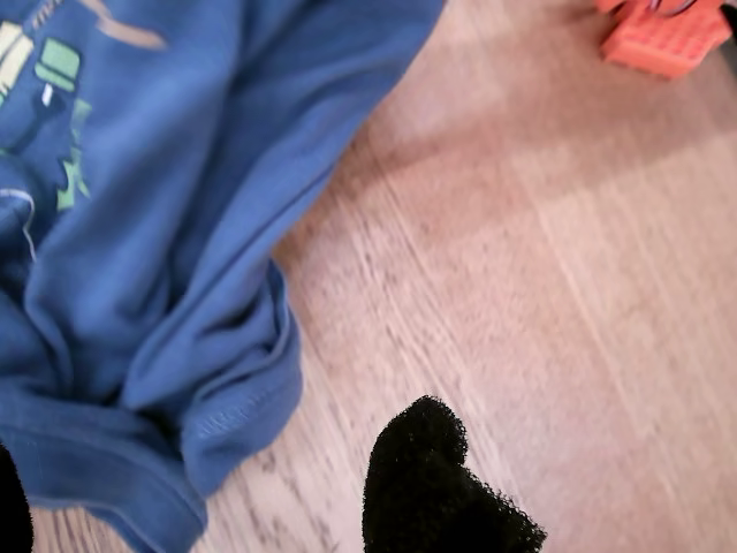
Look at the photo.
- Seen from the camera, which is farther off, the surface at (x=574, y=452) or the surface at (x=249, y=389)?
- the surface at (x=574, y=452)
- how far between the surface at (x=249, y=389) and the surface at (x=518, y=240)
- 16.2 centimeters
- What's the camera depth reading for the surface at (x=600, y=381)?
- 21.8 centimeters
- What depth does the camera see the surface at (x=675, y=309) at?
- 23.5 centimeters
